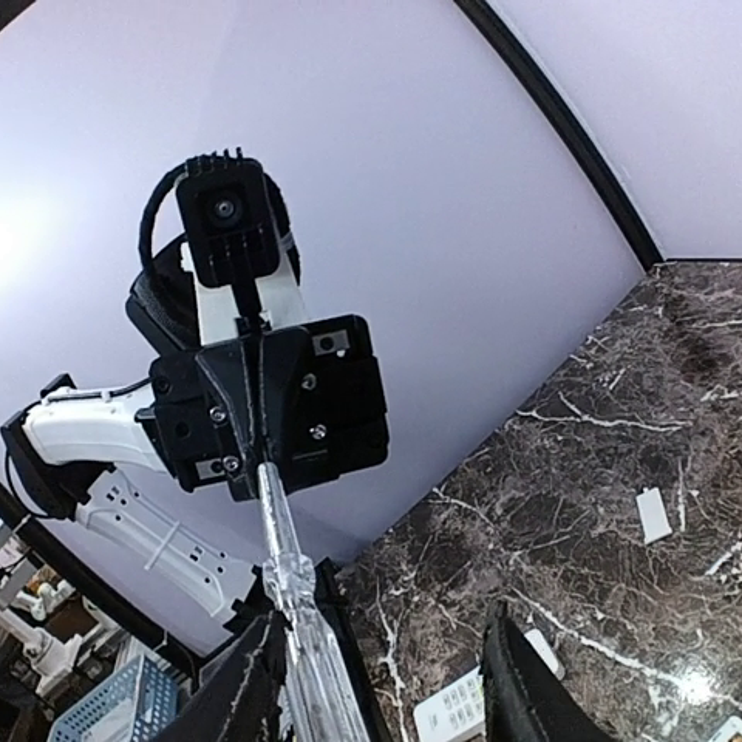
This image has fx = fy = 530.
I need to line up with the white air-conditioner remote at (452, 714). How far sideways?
5.9 centimetres to the right

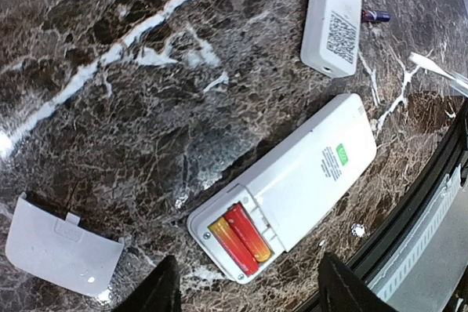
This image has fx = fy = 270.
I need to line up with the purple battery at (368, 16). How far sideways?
9.9 centimetres to the right

